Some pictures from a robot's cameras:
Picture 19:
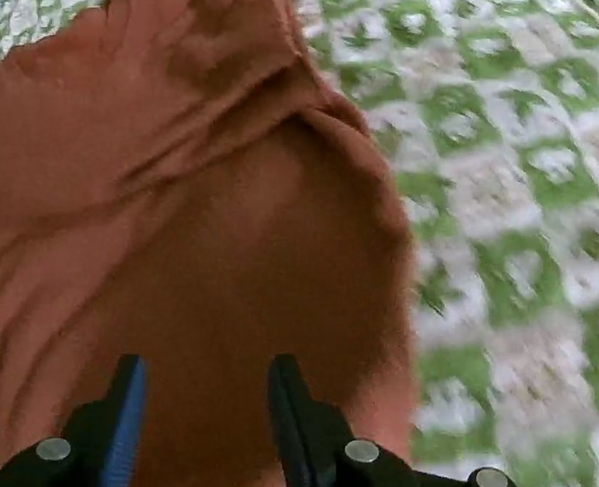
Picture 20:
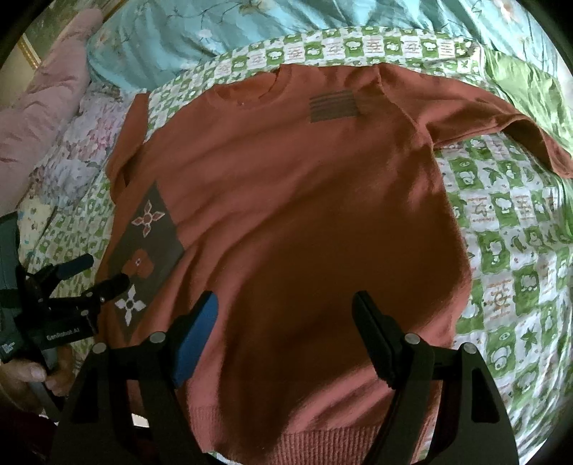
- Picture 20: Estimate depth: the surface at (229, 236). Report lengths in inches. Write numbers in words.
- nine inches
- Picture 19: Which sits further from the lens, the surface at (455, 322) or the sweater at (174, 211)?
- the sweater at (174, 211)
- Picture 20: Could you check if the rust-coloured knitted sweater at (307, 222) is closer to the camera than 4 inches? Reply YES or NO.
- NO
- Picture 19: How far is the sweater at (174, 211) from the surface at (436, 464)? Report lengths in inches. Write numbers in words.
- eight inches
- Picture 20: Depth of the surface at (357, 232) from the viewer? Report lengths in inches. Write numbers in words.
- seven inches
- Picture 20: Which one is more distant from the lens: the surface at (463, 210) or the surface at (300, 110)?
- the surface at (300, 110)
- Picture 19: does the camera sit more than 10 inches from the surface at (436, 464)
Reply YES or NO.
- NO
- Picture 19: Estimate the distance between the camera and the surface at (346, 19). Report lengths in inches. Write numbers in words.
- twelve inches
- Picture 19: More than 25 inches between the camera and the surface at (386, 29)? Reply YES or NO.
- NO
